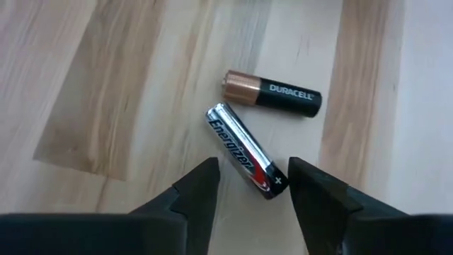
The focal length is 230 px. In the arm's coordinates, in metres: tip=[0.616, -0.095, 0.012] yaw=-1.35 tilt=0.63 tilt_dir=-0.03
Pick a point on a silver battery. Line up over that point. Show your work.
Silver battery: at (246, 150)
Where the gripper would land: (252, 167)
Offset right in the picture: about -0.005 m
Offset up in the picture: about 0.007 m
Picture right, in the arm's axes = (cos(yaw), sin(yaw)) = (cos(-1.35), sin(-1.35)) = (0.219, -0.976)
Picture up, in the arm's axes = (-sin(yaw), cos(yaw)) = (0.976, 0.219)
Move = offset right * picture right + offset up * picture up = -0.005 * (0.219, -0.976) + 0.007 * (0.976, 0.219) = (0.006, 0.006) m
Target = tip + move = (0.616, -0.095) + (0.006, 0.006) = (0.622, -0.089) m
Length of the move = sqrt(0.006^2 + 0.006^2) = 0.008 m
Lined up before moving (within 0.02 m)? 0.008 < 0.02, so yes
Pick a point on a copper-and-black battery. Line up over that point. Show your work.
Copper-and-black battery: at (273, 93)
Where the gripper would land: (252, 167)
Offset right in the picture: about 0.009 m
Offset up in the picture: about 0.035 m
Picture right, in the arm's axes = (cos(yaw), sin(yaw)) = (cos(-1.35), sin(-1.35)) = (0.219, -0.976)
Picture up, in the arm's axes = (-sin(yaw), cos(yaw)) = (0.976, 0.219)
Move = offset right * picture right + offset up * picture up = 0.009 * (0.219, -0.976) + 0.035 * (0.976, 0.219) = (0.036, -0.001) m
Target = tip + move = (0.616, -0.095) + (0.036, -0.001) = (0.652, -0.096) m
Length of the move = sqrt(0.036^2 + (-0.001)^2) = 0.036 m
Lined up before moving (within 0.02 m)? 0.036 >= 0.02, so no
